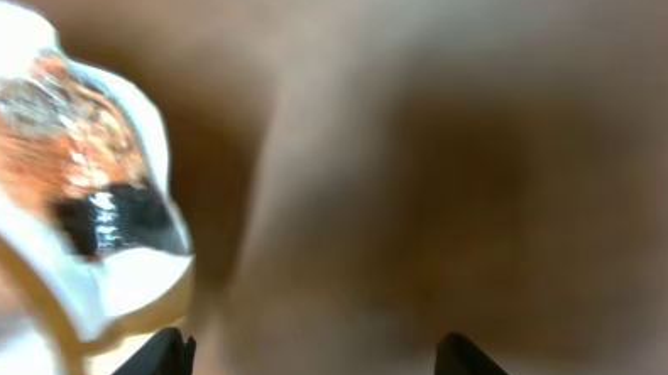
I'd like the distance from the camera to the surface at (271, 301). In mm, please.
118 millimetres
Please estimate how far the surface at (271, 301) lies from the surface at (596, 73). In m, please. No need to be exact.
0.08 metres
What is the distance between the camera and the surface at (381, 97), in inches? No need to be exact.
4 inches
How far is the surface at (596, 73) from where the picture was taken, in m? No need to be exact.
0.10 metres
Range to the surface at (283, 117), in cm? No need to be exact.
11 centimetres
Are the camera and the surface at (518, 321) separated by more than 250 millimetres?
no
